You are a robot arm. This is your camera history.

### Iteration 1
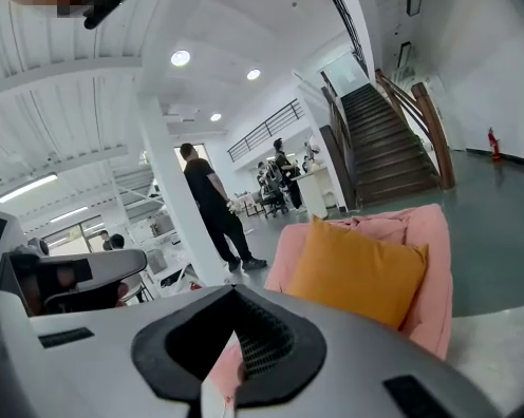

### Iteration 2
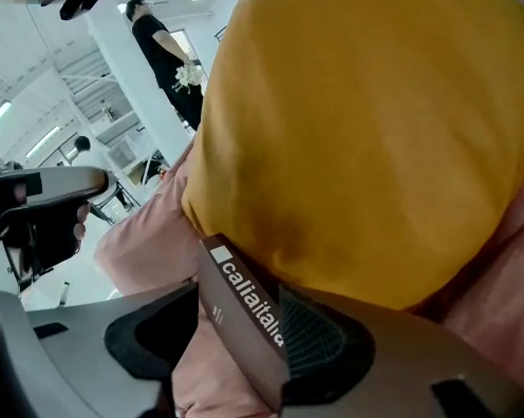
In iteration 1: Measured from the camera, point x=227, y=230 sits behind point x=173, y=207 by 31 cm.
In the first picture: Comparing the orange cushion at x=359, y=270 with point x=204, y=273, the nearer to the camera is the orange cushion at x=359, y=270.
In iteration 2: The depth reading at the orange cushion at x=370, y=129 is 9 cm.
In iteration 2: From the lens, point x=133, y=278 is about 22 cm away.
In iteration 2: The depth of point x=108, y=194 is 144 cm.
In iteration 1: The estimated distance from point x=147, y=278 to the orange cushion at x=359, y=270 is 303 cm.
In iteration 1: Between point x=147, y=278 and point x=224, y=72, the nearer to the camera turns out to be point x=147, y=278.
